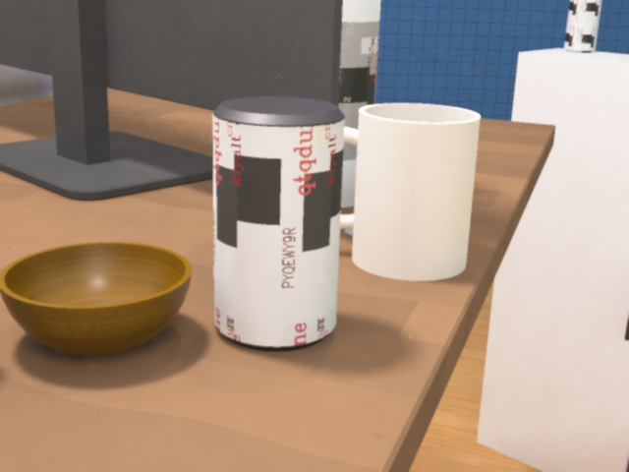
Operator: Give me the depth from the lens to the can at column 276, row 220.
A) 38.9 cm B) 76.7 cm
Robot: A)
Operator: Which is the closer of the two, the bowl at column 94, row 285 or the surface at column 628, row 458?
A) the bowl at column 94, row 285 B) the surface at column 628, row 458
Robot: A)
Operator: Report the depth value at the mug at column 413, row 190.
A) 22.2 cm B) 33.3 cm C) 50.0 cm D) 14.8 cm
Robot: C)
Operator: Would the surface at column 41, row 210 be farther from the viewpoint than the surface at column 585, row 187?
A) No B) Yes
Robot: A)
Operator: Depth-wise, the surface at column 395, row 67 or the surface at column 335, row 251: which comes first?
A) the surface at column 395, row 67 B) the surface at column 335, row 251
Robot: B)
